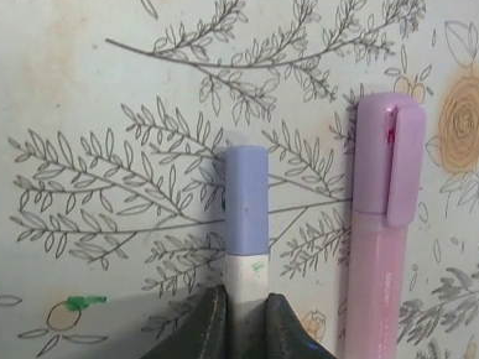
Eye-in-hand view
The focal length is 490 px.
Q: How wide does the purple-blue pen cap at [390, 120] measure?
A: 2.3 cm
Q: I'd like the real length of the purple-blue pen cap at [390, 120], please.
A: 4.0 cm
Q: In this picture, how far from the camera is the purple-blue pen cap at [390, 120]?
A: 15.8 cm
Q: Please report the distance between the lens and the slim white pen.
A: 13.5 cm
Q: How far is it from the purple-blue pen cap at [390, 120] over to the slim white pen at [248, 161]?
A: 5.5 cm
